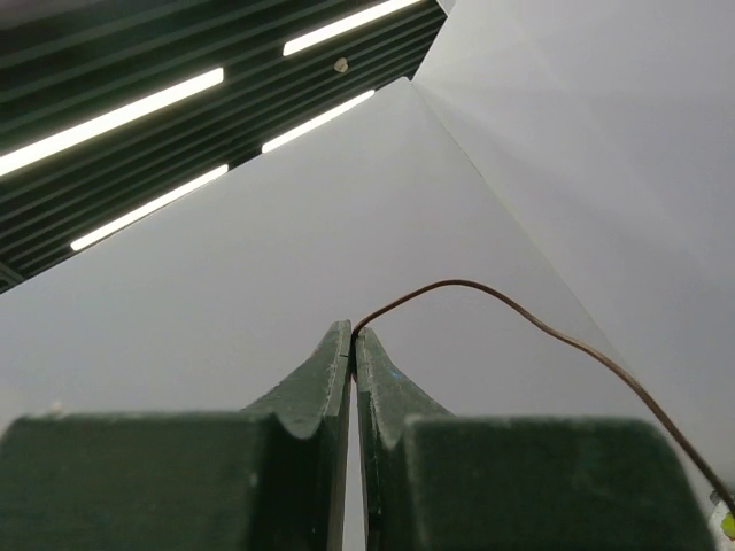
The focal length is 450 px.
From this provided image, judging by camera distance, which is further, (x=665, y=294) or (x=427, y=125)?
(x=427, y=125)

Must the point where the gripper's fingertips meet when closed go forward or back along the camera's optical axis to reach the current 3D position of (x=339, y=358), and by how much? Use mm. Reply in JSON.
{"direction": "back", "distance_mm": 42}

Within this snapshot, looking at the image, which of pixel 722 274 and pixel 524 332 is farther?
pixel 524 332

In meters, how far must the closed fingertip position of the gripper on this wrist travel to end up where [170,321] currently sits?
0.561

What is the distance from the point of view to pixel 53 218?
2.459m

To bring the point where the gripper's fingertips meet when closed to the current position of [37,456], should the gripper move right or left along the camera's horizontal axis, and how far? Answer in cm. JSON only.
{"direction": "left", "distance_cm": 2.2}

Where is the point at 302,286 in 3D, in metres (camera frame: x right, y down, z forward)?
(-0.087, 0.011, 0.708)

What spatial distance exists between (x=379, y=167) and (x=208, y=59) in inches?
75.81

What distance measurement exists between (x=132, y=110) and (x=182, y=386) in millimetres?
2012

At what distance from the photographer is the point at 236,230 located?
2.311 feet

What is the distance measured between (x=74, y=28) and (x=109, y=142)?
0.655m

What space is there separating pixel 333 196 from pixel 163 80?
75.23 inches

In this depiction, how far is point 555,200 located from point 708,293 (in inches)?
10.35

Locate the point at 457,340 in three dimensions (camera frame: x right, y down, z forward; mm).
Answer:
(167, 102, 757)

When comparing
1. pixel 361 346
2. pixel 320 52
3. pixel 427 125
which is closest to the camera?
pixel 361 346

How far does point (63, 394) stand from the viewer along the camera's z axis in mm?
579

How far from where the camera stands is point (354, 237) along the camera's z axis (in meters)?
0.756

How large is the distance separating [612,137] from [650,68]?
0.339 ft

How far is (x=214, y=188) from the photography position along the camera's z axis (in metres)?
0.714

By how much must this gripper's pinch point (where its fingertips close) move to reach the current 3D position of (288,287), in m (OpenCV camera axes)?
(-0.107, -0.006, 0.552)

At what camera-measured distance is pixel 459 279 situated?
790 millimetres

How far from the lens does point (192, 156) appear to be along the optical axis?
109.27 inches

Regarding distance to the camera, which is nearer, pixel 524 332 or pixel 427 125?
pixel 524 332

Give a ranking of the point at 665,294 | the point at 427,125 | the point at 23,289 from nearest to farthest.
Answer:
the point at 23,289
the point at 665,294
the point at 427,125

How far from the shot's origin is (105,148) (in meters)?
2.269

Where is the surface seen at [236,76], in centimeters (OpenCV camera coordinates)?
(-66.7, -110.8, 243.8)

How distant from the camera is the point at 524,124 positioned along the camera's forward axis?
0.735 m
